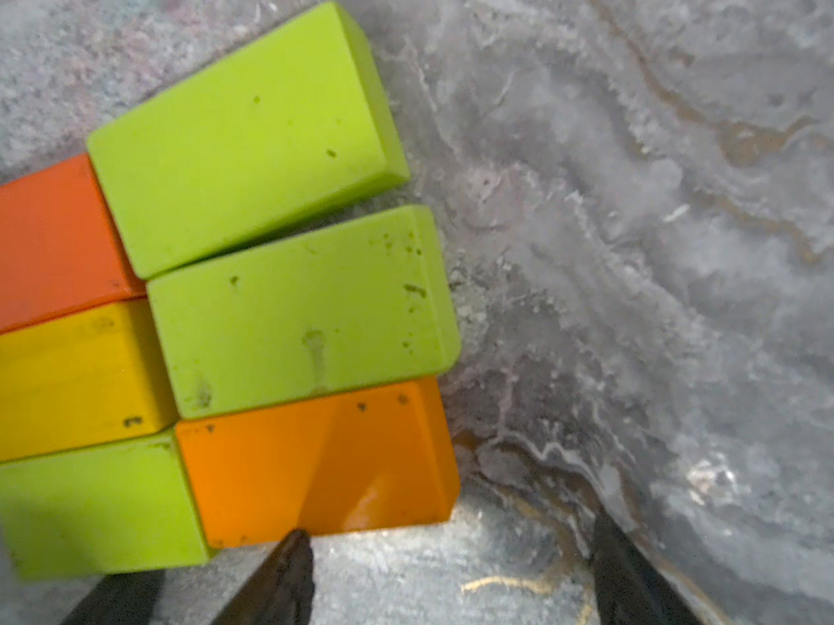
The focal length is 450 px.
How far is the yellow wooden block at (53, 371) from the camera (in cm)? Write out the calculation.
Actual span ≈ 2.7 cm
Edges: (41, 324), (74, 448)
Apparent span = √((74 - 41)² + (448 - 324)²) = 128 px
Depth = focal length · actual span / apparent span = 450 · 2.7 / 128 = 9.5 cm
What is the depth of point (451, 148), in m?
0.09
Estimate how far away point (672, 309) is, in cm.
8.7
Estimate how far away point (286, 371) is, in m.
0.09
